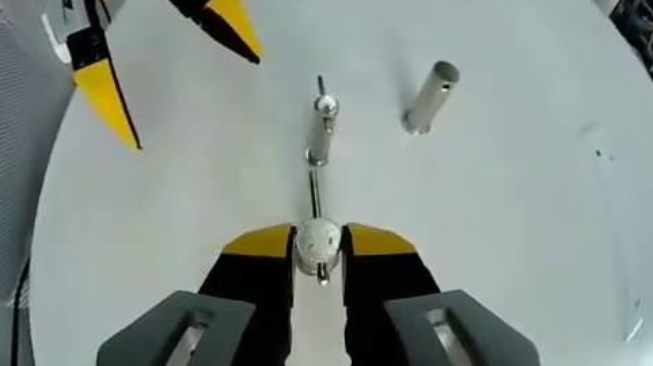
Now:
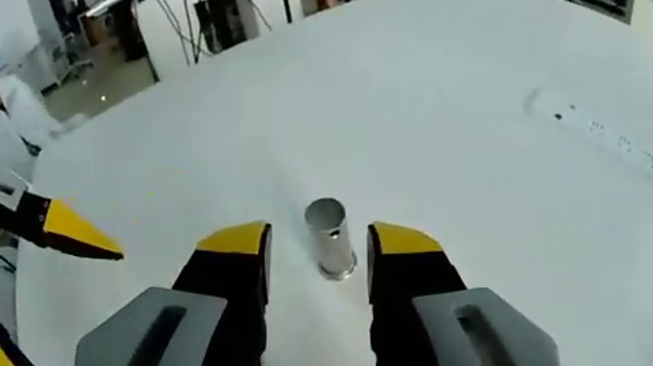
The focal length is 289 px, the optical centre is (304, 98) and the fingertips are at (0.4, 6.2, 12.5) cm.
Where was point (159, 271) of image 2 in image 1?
[274, 94]
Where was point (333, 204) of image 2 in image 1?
[452, 67]
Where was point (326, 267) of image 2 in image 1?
[410, 118]
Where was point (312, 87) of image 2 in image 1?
[450, 5]
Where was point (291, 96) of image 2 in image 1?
[431, 1]
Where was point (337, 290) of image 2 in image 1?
[408, 143]
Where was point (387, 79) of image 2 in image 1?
[506, 36]
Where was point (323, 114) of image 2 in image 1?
[450, 28]
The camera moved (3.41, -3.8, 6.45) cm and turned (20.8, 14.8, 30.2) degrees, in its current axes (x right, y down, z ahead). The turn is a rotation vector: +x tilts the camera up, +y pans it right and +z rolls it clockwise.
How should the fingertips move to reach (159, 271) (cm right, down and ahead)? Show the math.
In image 1: (274, 94)
Lens distortion: too large to triangulate
Depth by eye ≈ 16.7 cm
Right of the camera ≈ -10.8 cm
Down from the camera ≈ 13.0 cm
Offset = (right, down, depth) - fingertips = (-10.8, 13.0, 16.7) - (0.4, 6.2, 12.5) = (-11.2, 6.8, 4.2) cm
Would closing now pinch that exact spot? no
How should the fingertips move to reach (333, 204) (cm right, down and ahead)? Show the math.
In image 1: (452, 67)
Lens distortion: too large to triangulate
Depth by eye ≈ 13.1 cm
Right of the camera ≈ 1.4 cm
Down from the camera ≈ 5.1 cm
Offset = (right, down, depth) - fingertips = (1.4, 5.1, 13.1) - (0.4, 6.2, 12.5) = (1.0, -1.1, 0.6) cm
Would closing now pinch that exact spot? maybe
